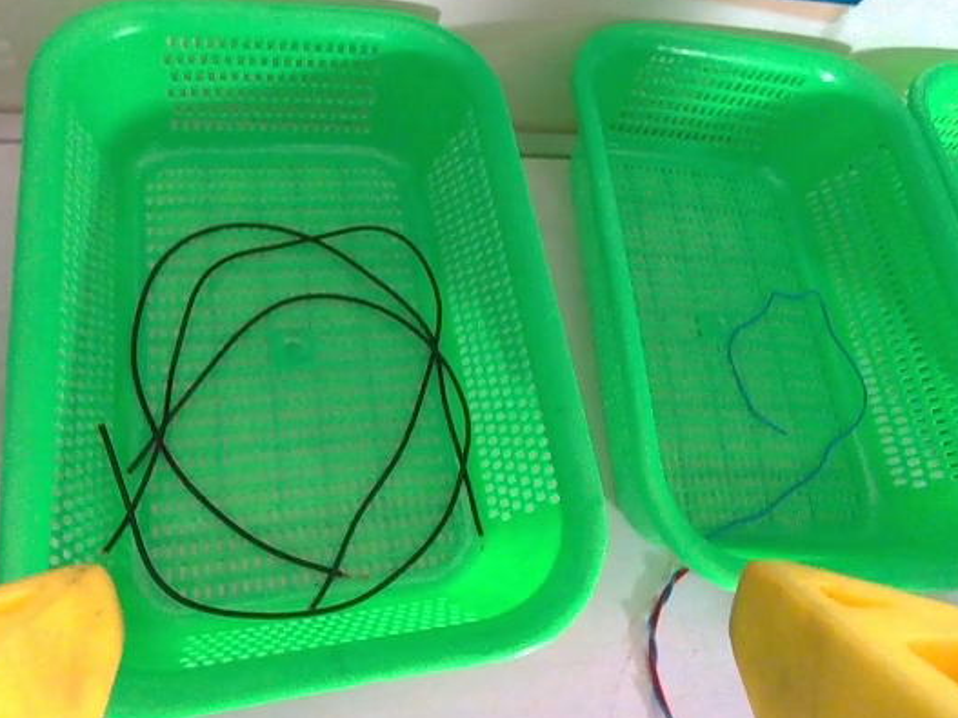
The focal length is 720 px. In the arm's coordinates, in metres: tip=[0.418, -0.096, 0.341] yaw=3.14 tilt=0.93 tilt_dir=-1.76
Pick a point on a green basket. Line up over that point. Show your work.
Green basket: at (180, 117)
Spot straight below the gripper: (300, 658)
Gap right in the picture ≈ -0.092 m
Gap up in the picture ≈ 0.321 m
Picture right, in the arm's axes = (cos(yaw), sin(yaw)) = (cos(3.14), sin(3.14)) = (-1.000, 0.002)
Picture up, in the arm's axes = (-sin(yaw), cos(yaw)) = (-0.002, -1.000)
Move = gap right × picture right + gap up × picture up = -0.092 × (-1.000, 0.002) + 0.321 × (-0.002, -1.000) = (0.091, -0.321) m
Goal = tip + move = (0.418, -0.096) + (0.091, -0.321) = (0.509, -0.417) m
Length of the move = √(0.091² + (-0.321)²) = 0.334 m
Lined up before the move (within 0.02 m)? 0.334 ≥ 0.02, so no
